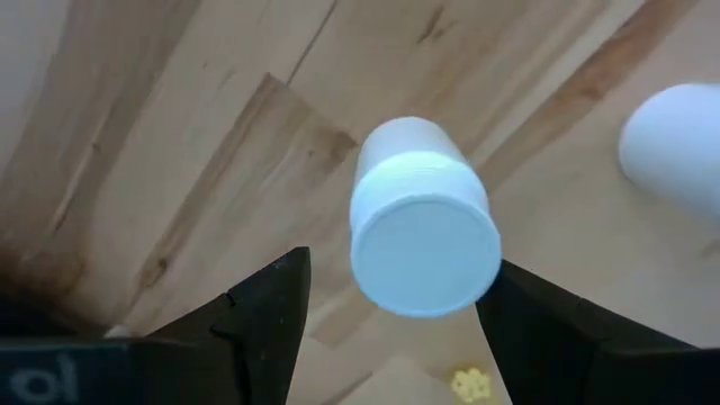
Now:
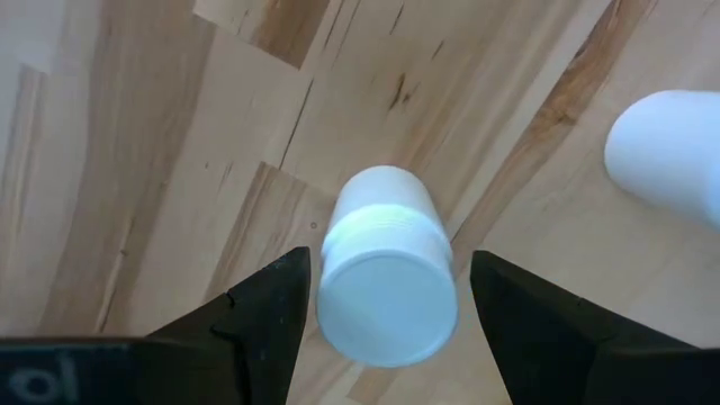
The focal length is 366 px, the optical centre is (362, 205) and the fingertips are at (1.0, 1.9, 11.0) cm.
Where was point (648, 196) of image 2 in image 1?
[658, 184]
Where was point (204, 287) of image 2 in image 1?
[181, 198]
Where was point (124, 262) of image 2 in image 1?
[94, 158]
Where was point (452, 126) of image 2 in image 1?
[479, 75]
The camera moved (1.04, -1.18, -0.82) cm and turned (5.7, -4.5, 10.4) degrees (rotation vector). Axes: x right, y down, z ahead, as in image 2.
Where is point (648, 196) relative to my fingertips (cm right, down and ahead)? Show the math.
In image 1: (658, 184)
Lens distortion: small
With the camera's turn undone = (658, 184) rotated by (-5.7, 4.5, -10.4) degrees = (700, 161)
Parallax in x = 700 - 648 = 52 px
Pixels from centre = 700 - 362 = 338 px
Depth = (focal length * move right - pixels from centre * move ahead) / parallax = (366 * 1.04 - 338 * (-0.82)) / 52 = (380.64 - (-277.16)) / 52 = 657.8 / 52 = 12.6 cm
Right of the camera ≈ 10.0 cm
Down from the camera ≈ -0.3 cm
From the fingertips = (right, down, depth) - fingertips = (10.0, -0.3, 12.6) - (1.0, 1.9, 11.0) = (9.0, -2.2, 1.6) cm
Is that point where the fingertips would close? no
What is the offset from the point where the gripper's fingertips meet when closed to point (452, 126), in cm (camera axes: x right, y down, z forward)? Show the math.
In image 1: (479, 75)
Lens distortion: small
With the camera's turn undone = (479, 75) rotated by (-5.7, 4.5, -10.4) degrees = (485, 91)
Parallax in y = 91 - 126 = -35 px
Pixels from centre = 91 - 205 = -114 px
Depth = (focal length * move down - pixels from centre * move ahead) / parallax = (366 * (-1.18) - (-114) * (-0.82)) / (-35) = (-431.88 - 93.48) / (-35) = -525.36 / (-35) = 15.0 cm
Right of the camera = (x - centre x) * depth / focal length = (452 - 362) * 15.0 / 366 = 3.7 cm
Down from the camera = (y - centre y) * depth / focal length = (126 - 205) * 15.0 / 366 = -3.2 cm
From the fingertips = (right, down, depth) - fingertips = (3.7, -3.2, 15.0) - (1.0, 1.9, 11.0) = (2.7, -5.1, 4.0) cm
Is that point where the fingertips would close? no
